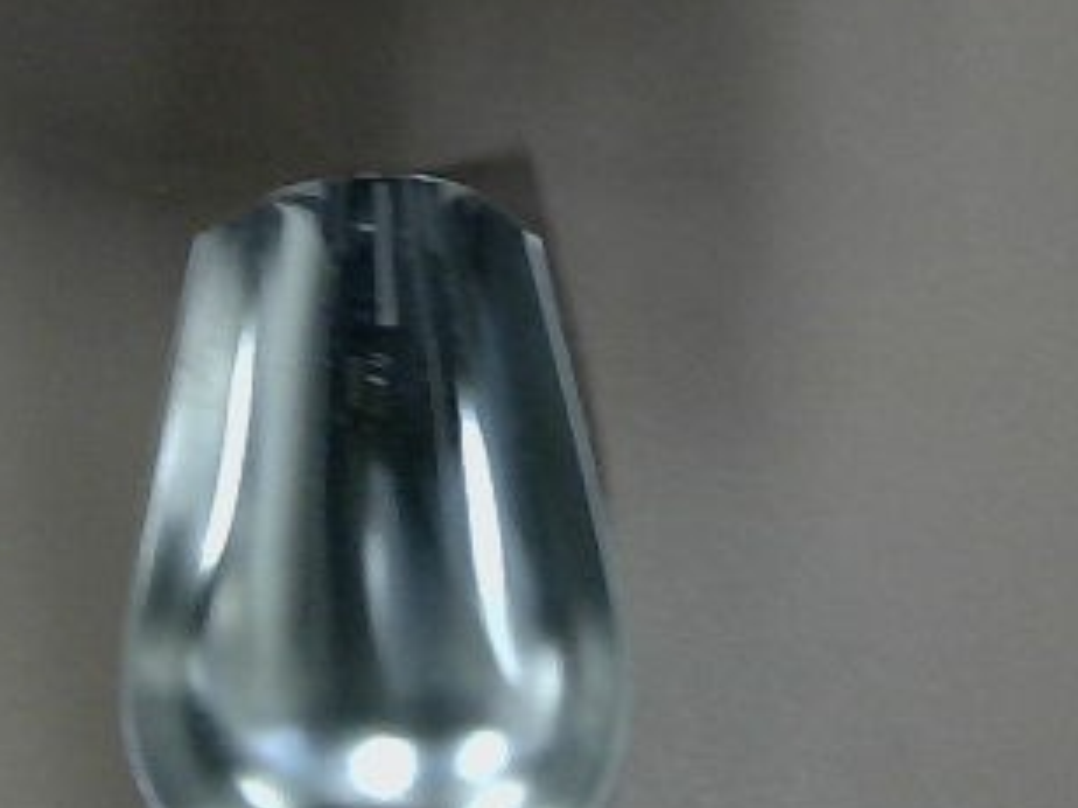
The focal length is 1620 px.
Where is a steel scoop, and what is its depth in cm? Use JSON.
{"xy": [372, 564], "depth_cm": 30.6}
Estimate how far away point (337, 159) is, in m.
0.34
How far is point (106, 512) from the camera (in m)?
0.35
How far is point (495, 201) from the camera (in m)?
0.34
